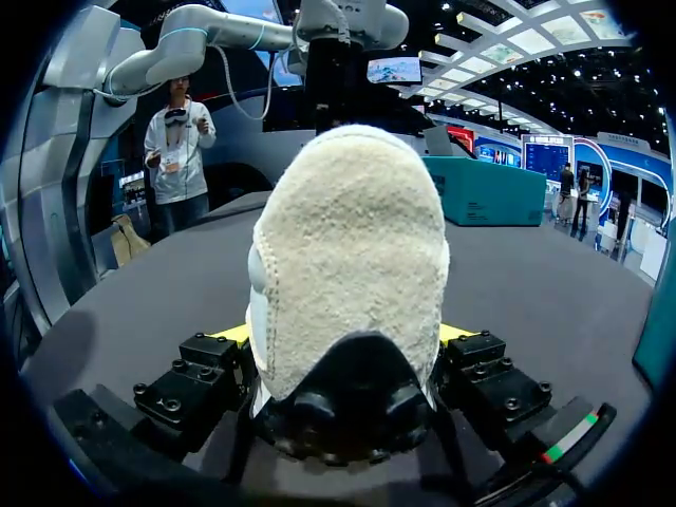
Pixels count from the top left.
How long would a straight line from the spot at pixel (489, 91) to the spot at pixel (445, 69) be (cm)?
~143.2 cm
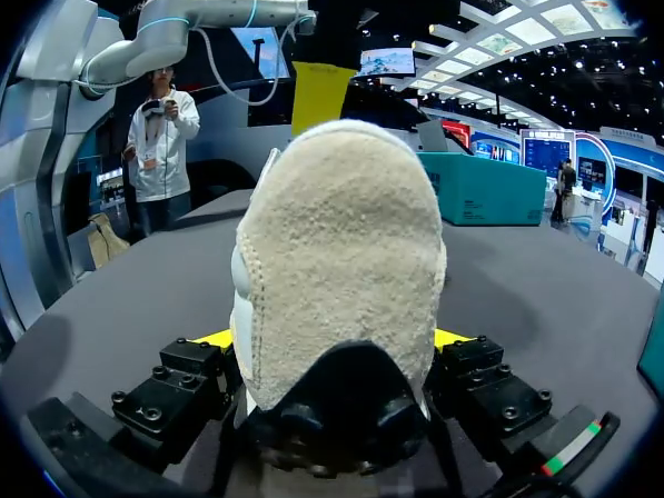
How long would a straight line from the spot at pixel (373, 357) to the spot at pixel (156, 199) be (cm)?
~154.0 cm
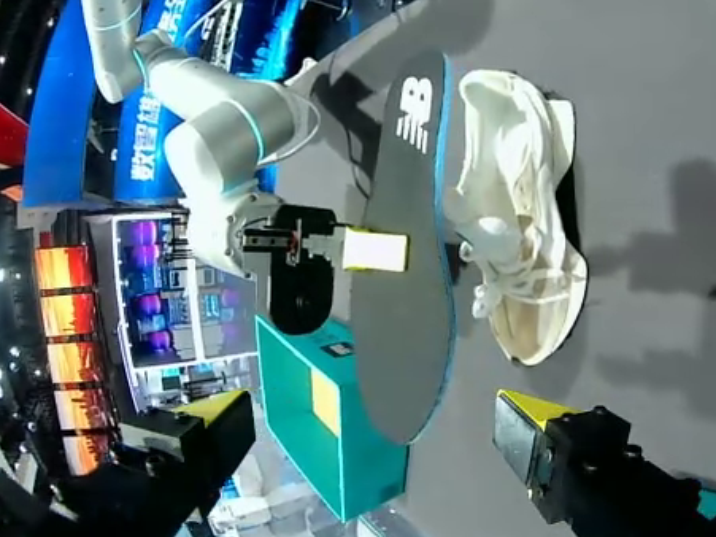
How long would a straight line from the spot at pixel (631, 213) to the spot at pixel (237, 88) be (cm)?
~47.3 cm
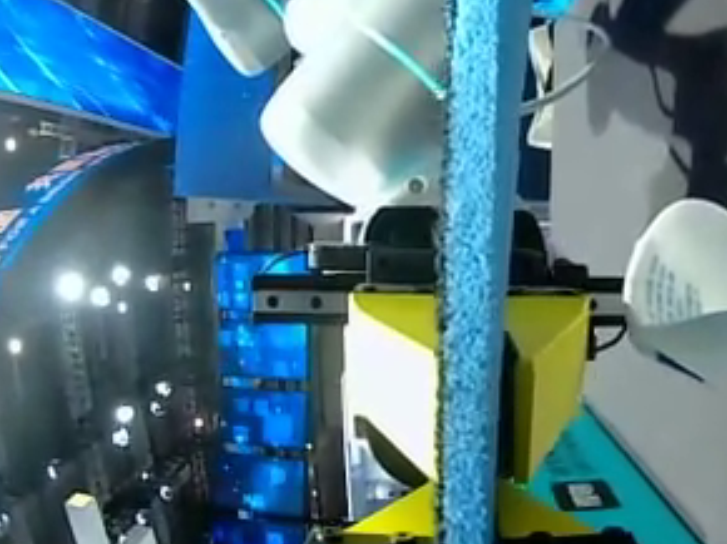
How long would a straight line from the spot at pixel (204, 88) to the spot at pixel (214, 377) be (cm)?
~520.6 cm
